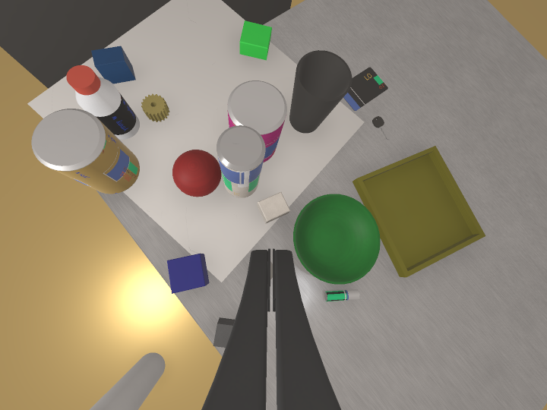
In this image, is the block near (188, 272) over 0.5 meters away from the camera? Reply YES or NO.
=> NO
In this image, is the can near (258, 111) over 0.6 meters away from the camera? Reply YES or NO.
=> NO
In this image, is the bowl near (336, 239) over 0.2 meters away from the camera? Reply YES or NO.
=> YES
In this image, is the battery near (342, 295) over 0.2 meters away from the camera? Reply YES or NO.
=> YES
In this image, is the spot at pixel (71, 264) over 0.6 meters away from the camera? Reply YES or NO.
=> YES
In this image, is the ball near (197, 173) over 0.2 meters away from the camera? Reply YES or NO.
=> YES
